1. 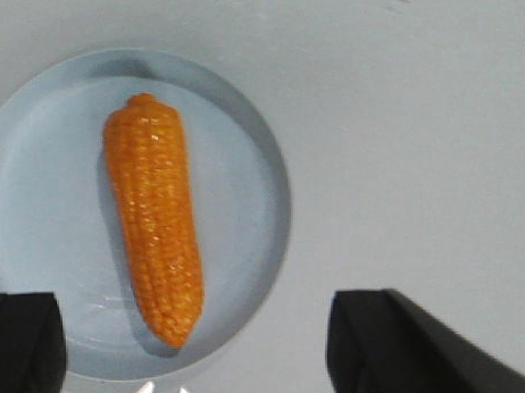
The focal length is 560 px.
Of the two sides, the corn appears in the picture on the left.
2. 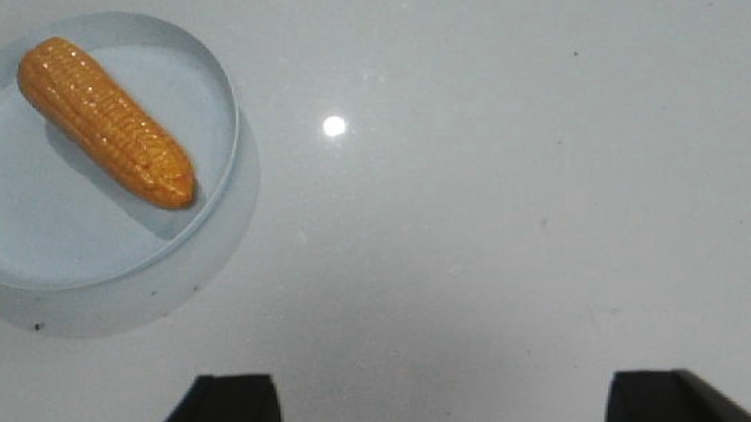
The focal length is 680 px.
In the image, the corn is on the left.
